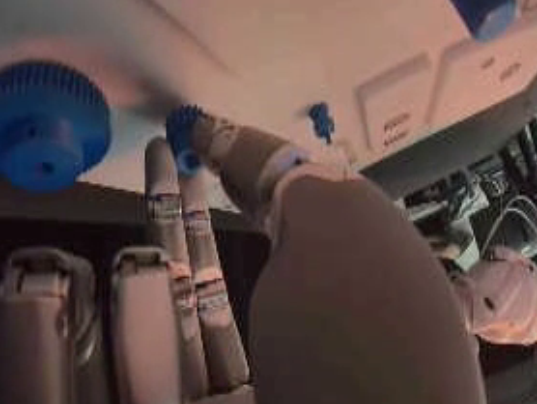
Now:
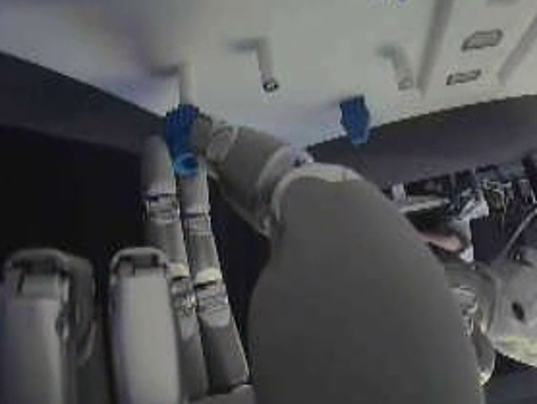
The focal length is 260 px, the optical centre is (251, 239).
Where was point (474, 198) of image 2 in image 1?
[469, 194]
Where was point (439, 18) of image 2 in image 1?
[364, 121]
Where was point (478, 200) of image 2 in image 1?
[473, 195]
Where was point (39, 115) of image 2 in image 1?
[128, 216]
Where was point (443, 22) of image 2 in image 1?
[366, 123]
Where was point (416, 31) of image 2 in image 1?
[353, 129]
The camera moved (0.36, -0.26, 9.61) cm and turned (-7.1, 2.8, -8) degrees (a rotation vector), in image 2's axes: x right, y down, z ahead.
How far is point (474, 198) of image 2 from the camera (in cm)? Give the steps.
Same point in image 1: (469, 194)
Lens distortion: too large to triangulate
Depth by eye ≈ 106.0 cm
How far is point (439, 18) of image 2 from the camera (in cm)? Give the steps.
Same point in image 1: (364, 121)
Lens distortion: too large to triangulate
Depth by eye ≈ 8.6 cm
